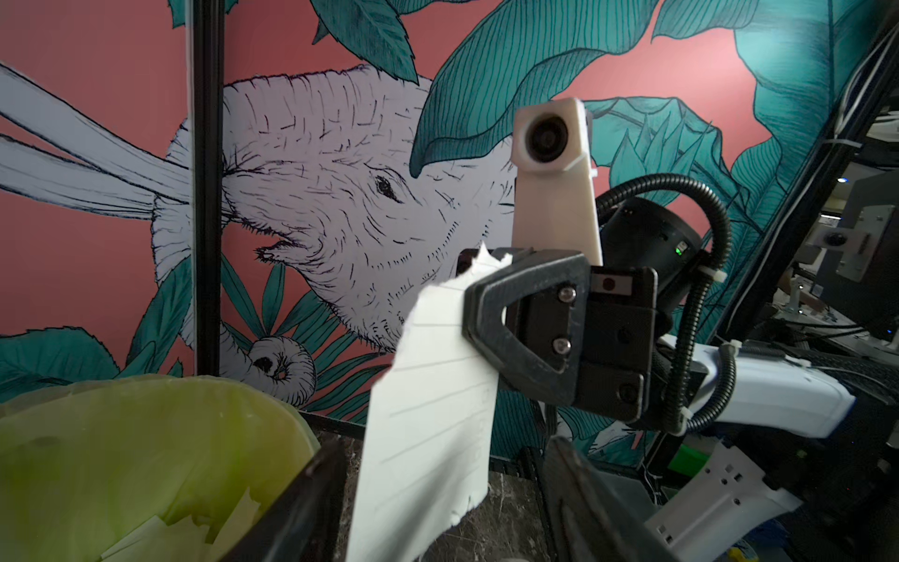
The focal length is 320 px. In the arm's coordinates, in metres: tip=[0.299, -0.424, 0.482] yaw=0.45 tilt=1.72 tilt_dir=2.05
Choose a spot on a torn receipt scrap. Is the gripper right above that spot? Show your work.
Torn receipt scrap: at (426, 447)
Where the gripper would land: (440, 455)
Offset right in the image ≈ -0.005 m
Offset up in the image ≈ -0.002 m
Image right, in the arm's axes = (cos(yaw), sin(yaw)) = (cos(0.45), sin(0.45)) = (0.900, 0.435)
Image up, in the arm's axes = (-sin(yaw), cos(yaw)) = (-0.435, 0.900)
Move = offset right × image right + offset up × image up = -0.005 × (0.900, 0.435) + (-0.002) × (-0.435, 0.900) = (-0.004, -0.004) m
New position = tip + move = (0.299, -0.424) + (-0.004, -0.004) = (0.295, -0.428) m
Distance to move = √((-0.004)² + (-0.004)²) = 0.006 m
Lined up (within 0.02 m)? 0.006 < 0.02, so yes
